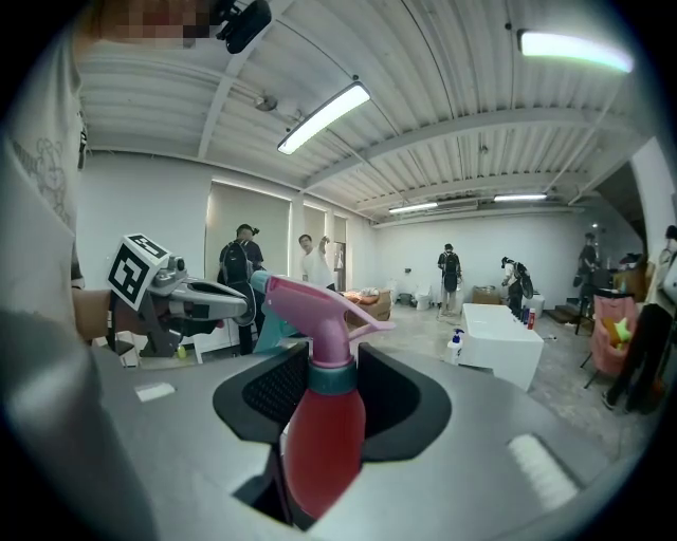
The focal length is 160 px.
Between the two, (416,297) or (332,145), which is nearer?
(332,145)

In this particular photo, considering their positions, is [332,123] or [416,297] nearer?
[332,123]

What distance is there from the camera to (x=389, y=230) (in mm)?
4961

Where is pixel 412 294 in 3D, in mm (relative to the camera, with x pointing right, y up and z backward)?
(2291, -836, -4564)

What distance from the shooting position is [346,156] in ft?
7.163

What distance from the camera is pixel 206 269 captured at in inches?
78.01

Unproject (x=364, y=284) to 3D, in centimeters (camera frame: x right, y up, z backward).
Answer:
(84.5, -54.9, -483.8)

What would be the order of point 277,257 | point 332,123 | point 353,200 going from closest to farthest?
point 332,123, point 277,257, point 353,200

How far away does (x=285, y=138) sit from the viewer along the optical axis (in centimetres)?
139.2

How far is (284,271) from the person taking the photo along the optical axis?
3.023 metres

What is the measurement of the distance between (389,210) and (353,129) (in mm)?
2427

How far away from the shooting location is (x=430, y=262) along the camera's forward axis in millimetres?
4192

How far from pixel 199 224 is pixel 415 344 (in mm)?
3630

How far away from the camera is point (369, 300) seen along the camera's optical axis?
2878 mm

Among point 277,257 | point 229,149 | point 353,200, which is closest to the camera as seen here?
point 229,149

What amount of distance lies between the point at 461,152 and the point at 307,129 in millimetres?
2252

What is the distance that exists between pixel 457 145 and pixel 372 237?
367.4 cm

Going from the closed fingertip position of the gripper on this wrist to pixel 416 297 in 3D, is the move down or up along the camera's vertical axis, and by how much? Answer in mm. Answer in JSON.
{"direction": "down", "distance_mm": 769}

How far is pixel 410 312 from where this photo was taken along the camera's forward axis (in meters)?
3.739

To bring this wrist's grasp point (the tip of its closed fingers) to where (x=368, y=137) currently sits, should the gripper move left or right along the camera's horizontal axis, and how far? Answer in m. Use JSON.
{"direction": "right", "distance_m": 0.425}

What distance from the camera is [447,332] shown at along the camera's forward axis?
244.7 cm

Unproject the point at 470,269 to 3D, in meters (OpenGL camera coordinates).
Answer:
(3.484, -0.079, -3.457)

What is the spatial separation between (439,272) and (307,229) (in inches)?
145.85

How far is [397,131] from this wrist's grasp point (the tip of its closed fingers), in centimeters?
241.9

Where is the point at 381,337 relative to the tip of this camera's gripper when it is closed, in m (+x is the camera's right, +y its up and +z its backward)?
(0.741, -1.118, -2.350)

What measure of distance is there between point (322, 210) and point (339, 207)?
0.575m

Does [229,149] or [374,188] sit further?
[374,188]
